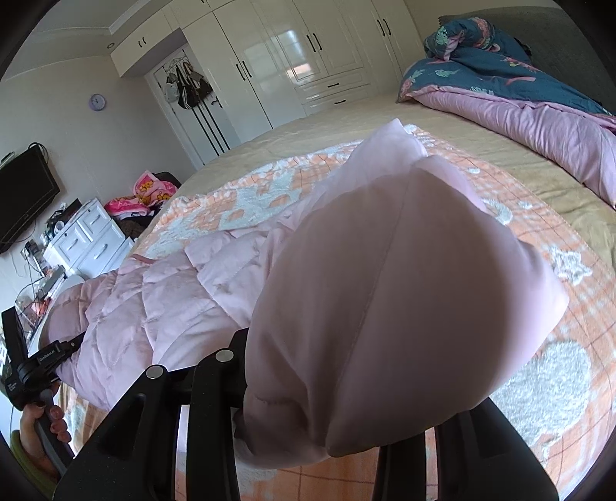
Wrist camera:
The Euclidean distance from the bed at pixel (481, 142) to the spot at pixel (287, 116) measures 2298 millimetres.
The z-distance from the camera to the bed at pixel (481, 142) is 415 millimetres.
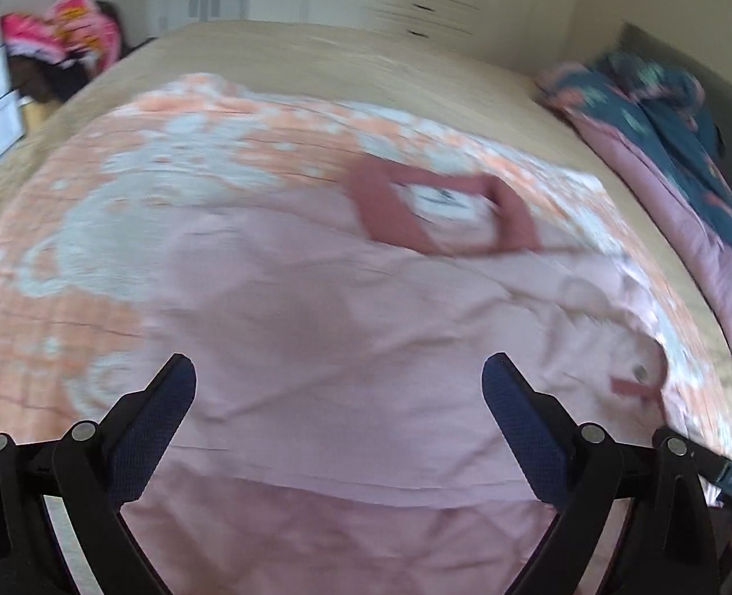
The Euclidean distance from the spot at pixel (222, 363) to the spot at pixel (430, 503) measures 159 millimetres.
The z-distance from the camera to the spot at pixel (505, 517) is 194 millimetres.
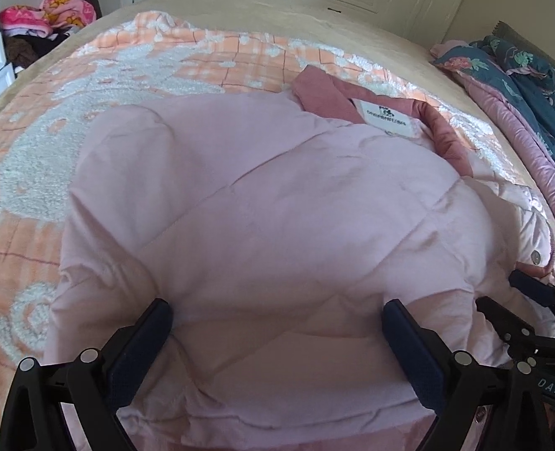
The Euclidean distance from the spot at pixel (366, 233) to the pink quilted jacket at pixel (258, 217) measures 49 millimetres.
The z-distance from the camera to the pink quilted jacket at pixel (258, 217) is 109 millimetres.
